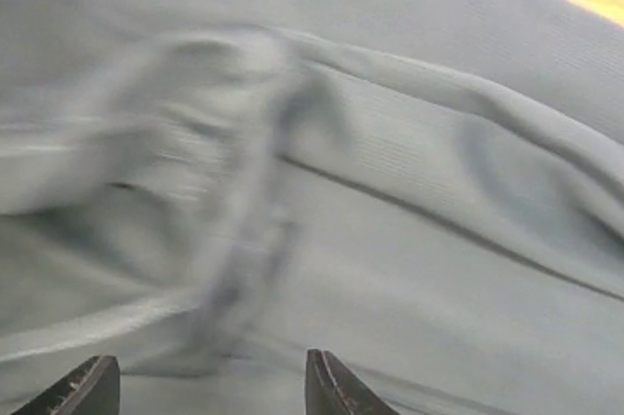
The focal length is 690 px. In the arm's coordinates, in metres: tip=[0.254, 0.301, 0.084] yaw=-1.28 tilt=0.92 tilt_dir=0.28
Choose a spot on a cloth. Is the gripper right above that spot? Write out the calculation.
Cloth: pixel (199, 120)
Where the gripper would land: (214, 356)
Offset right in the image: about -0.003 m
Offset up in the image: about 0.070 m
Image right, in the arm's axes = (cos(yaw), sin(yaw)) = (cos(-1.28), sin(-1.28)) = (0.287, -0.958)
Image up, in the arm's axes = (-sin(yaw), cos(yaw)) = (0.958, 0.287)
Move = offset right * image right + offset up * image up = -0.003 * (0.287, -0.958) + 0.070 * (0.958, 0.287) = (0.066, 0.023) m
New position = tip + move = (0.254, 0.301) + (0.066, 0.023) = (0.320, 0.324) m
Length of the move = sqrt(0.066^2 + 0.023^2) = 0.070 m
Lined up (within 0.02 m)? 0.070 >= 0.02, so no
